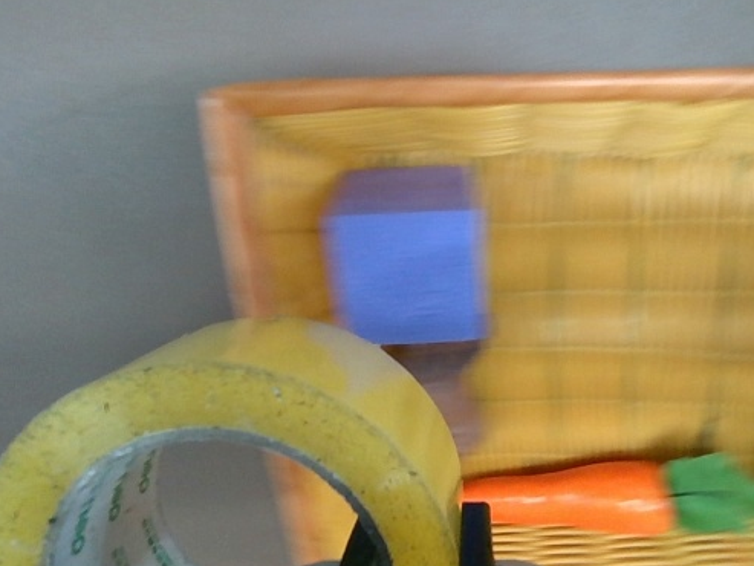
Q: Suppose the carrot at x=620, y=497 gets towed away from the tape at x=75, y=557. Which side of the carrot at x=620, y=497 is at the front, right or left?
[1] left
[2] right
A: [2]
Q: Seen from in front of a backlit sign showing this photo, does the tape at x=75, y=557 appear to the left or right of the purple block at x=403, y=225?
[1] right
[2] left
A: [2]
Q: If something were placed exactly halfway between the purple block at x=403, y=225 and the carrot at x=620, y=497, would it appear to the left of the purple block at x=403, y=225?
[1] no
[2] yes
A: [1]
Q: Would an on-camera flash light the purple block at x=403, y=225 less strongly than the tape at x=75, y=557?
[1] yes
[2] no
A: [1]
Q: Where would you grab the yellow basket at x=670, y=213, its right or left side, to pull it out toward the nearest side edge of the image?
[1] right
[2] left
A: [1]
